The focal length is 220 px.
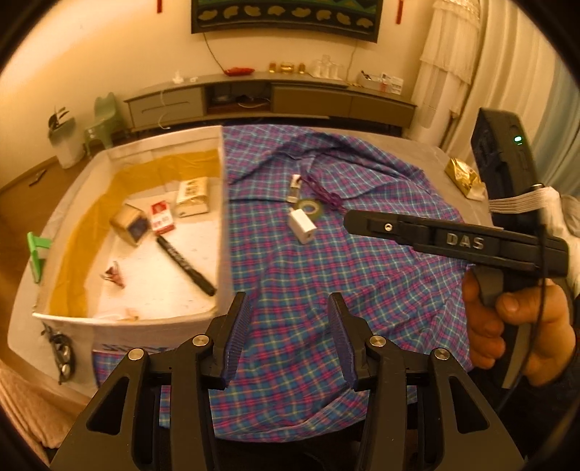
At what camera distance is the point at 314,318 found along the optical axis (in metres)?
0.25

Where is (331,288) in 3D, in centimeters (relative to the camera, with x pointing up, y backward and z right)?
(-6.4, -29.1, 6.0)

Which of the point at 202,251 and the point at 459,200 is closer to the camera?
the point at 202,251

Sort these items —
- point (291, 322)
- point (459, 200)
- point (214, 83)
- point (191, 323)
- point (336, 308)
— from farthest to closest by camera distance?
1. point (214, 83)
2. point (459, 200)
3. point (291, 322)
4. point (191, 323)
5. point (336, 308)

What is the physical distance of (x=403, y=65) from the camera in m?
1.35

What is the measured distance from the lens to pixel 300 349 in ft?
0.75

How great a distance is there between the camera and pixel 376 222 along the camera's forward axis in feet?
0.49

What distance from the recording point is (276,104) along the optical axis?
1.37m

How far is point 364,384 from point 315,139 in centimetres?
48.2

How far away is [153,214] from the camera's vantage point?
330 millimetres

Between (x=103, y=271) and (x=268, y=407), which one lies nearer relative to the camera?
(x=268, y=407)

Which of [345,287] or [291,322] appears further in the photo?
[345,287]

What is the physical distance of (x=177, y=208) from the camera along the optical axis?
33.2 cm

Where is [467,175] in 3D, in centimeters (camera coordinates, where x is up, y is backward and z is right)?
(19.0, -47.2, 52.2)

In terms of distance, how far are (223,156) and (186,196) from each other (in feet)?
0.40

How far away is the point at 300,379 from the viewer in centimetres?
21.5

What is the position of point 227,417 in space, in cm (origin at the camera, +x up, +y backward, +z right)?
(-18.7, -17.7, -6.3)

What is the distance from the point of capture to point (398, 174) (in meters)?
0.46

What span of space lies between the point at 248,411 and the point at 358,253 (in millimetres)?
260

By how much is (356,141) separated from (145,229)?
45.8 cm

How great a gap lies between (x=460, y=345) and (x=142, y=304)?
1.474 feet

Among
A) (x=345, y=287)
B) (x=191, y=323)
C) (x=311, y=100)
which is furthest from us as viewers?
(x=311, y=100)

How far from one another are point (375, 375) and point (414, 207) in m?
0.44
